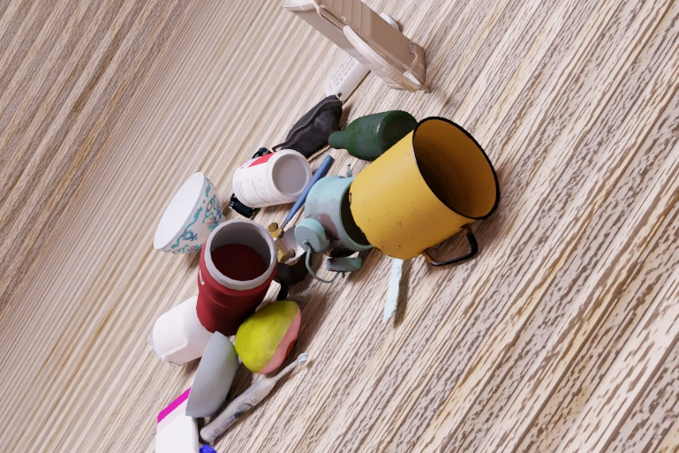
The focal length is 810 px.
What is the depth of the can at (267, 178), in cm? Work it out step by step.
Edge pixels: (232, 177), (311, 177)
True size ≈ 11.0 cm
Apparent size = 311 - 232 = 79 px
Depth = focal length × true size / apparent size = 810 × 11.0 / 79 = 112.8 cm
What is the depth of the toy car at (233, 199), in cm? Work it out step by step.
Edge pixels: (261, 146), (244, 217)
True size ≈ 11.0 cm
Apparent size = √((261 - 244)² + (217 - 146)²) = 73 px
Depth = focal length × true size / apparent size = 810 × 11.0 / 73 = 122.1 cm
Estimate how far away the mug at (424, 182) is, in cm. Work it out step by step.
Edge pixels: (349, 191), (499, 191)
True size ≈ 13.5 cm
Apparent size = 499 - 349 = 150 px
Depth = focal length × true size / apparent size = 810 × 13.5 / 150 = 72.9 cm
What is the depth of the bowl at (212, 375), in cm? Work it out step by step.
Edge pixels: (228, 337), (198, 418)
True size ≈ 10.3 cm
Apparent size = √((228 - 198)² + (418 - 337)²) = 86 px
Depth = focal length × true size / apparent size = 810 × 10.3 / 86 = 97.0 cm
